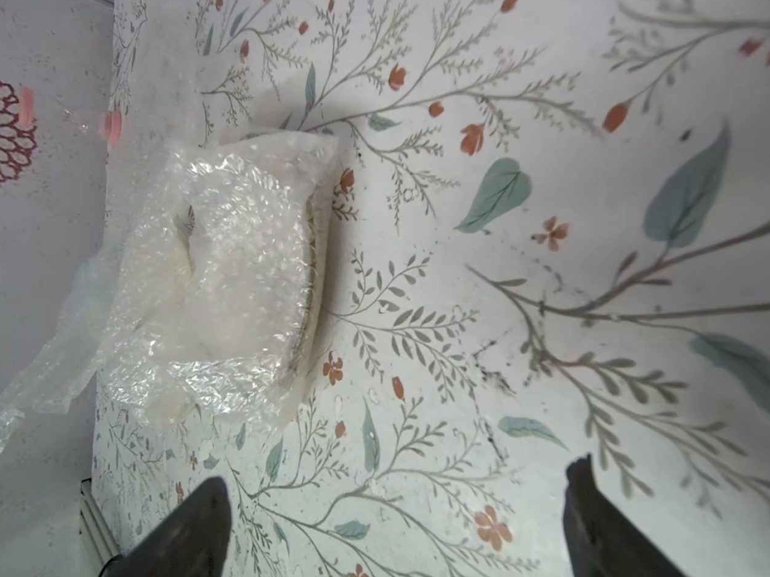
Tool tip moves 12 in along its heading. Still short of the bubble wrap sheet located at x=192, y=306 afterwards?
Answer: No.
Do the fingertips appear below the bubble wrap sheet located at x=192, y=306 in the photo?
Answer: Yes.
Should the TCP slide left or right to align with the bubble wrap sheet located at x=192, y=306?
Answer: I'm going with left.
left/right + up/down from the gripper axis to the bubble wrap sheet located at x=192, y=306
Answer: Go 4.5 in to the left and 1.1 in down.
